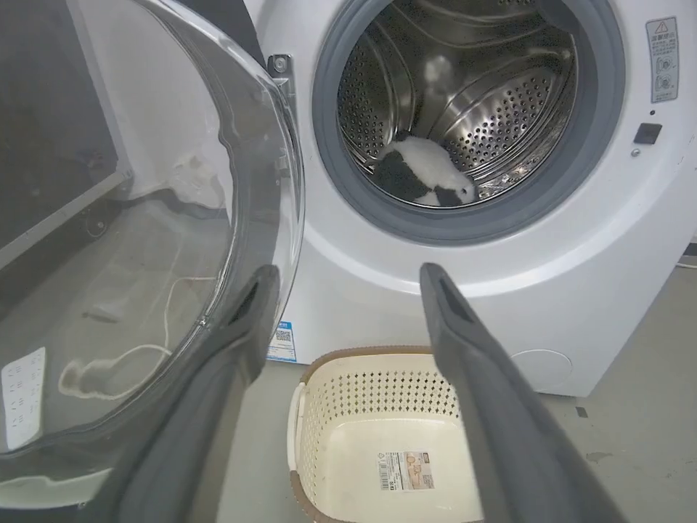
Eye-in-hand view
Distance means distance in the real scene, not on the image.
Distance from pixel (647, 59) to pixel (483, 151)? 0.364 meters
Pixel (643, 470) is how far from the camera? Maybe 0.542 meters.
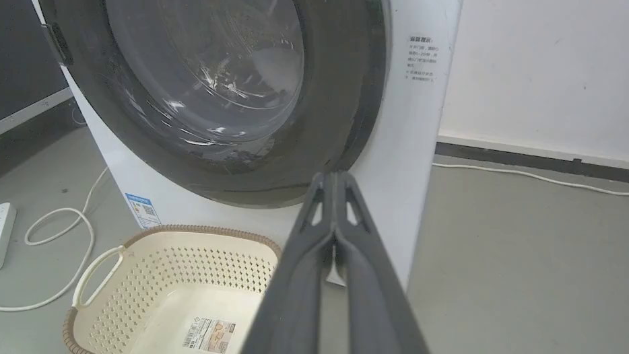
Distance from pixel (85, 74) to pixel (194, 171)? 0.217 meters
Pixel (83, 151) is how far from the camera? Maybe 1.158 meters.
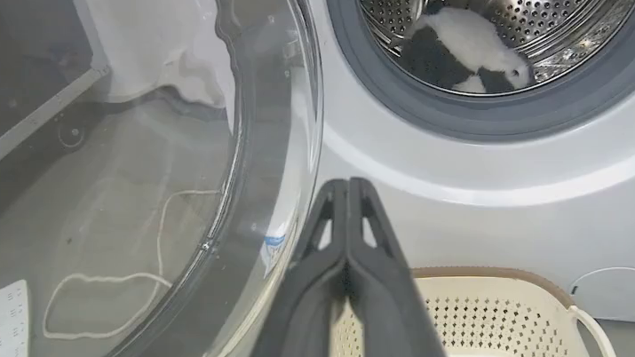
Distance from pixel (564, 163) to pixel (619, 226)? 0.107 meters
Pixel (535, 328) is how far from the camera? Maybe 0.538 meters.
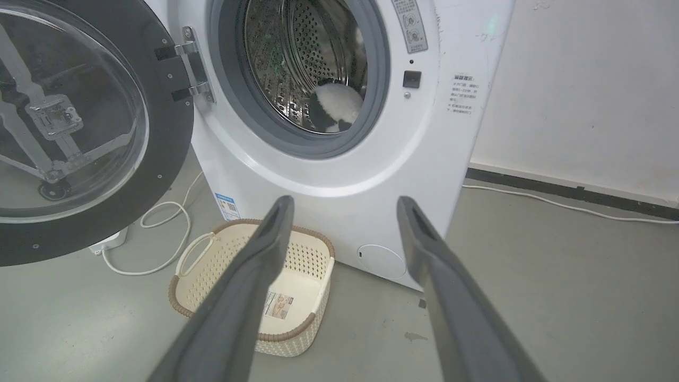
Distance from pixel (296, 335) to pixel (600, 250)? 0.827 meters
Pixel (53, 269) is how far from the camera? Maybe 0.725 meters.
